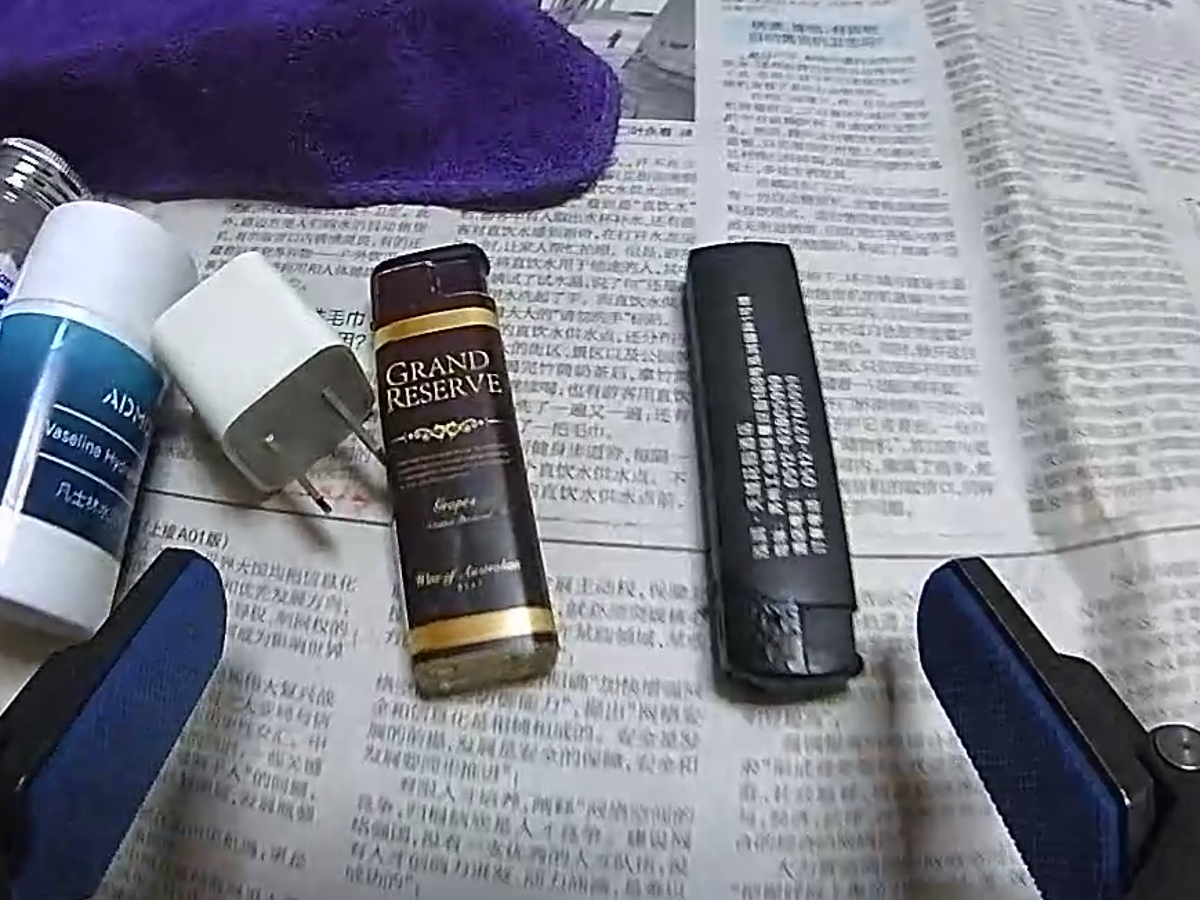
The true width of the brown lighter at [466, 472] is 2 centimeters.
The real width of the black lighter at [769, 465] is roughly 2 centimeters.
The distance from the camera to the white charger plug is 13 centimeters.
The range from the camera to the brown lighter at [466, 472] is 13 centimeters.
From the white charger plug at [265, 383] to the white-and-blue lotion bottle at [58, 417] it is 4 centimeters.
